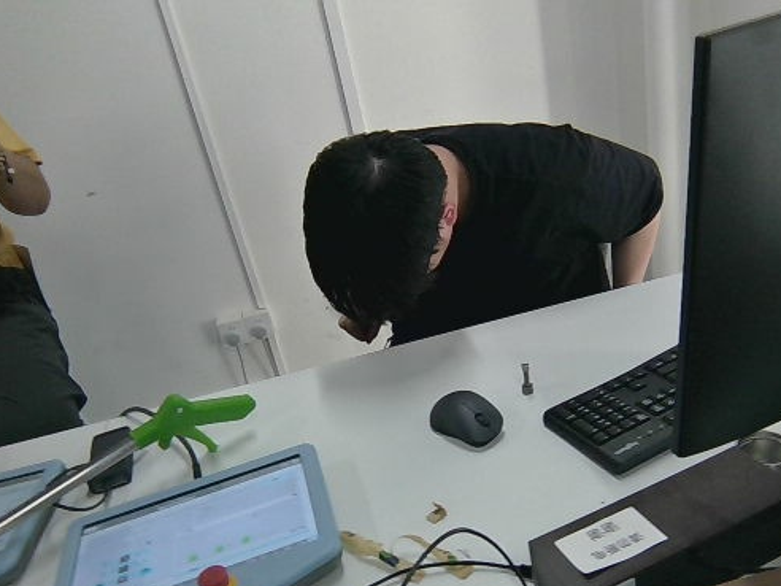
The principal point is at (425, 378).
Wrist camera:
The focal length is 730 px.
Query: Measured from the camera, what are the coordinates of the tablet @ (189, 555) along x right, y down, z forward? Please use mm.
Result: [-247, 185, 769]
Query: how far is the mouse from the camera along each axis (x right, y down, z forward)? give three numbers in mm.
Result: [47, 46, 894]
